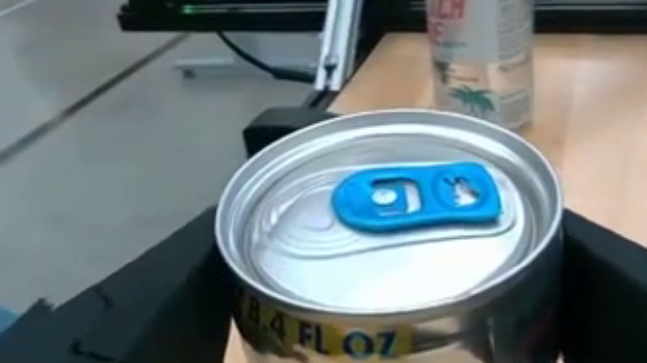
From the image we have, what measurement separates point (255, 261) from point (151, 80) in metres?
2.72

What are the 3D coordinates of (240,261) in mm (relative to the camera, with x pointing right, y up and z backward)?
(-12, -11, -89)

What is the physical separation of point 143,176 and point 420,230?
199.4cm

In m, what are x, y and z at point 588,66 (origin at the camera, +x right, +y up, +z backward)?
(0.178, 0.077, -0.410)

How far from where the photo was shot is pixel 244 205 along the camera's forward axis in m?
0.10

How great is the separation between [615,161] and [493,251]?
266mm

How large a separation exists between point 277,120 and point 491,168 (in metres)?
0.31

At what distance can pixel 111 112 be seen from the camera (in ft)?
8.02

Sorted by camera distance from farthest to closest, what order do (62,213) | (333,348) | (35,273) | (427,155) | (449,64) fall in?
(62,213)
(35,273)
(449,64)
(427,155)
(333,348)

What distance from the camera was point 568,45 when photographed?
0.44 metres

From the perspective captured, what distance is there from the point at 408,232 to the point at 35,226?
6.414ft

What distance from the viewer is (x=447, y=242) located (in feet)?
0.29

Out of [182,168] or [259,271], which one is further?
[182,168]

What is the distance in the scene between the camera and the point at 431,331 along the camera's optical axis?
0.259 feet

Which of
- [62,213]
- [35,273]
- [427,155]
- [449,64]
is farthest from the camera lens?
[62,213]

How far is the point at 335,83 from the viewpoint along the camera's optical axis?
1.443 feet

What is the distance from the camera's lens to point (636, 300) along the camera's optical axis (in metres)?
0.08

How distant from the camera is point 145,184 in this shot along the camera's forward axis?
1.96 m

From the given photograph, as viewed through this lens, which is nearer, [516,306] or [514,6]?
[516,306]

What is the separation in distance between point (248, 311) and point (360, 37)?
16.89 inches

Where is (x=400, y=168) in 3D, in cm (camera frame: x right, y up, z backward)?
(1.2, 0.2, -9.9)

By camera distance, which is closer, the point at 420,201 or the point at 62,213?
the point at 420,201

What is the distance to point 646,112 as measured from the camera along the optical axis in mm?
352
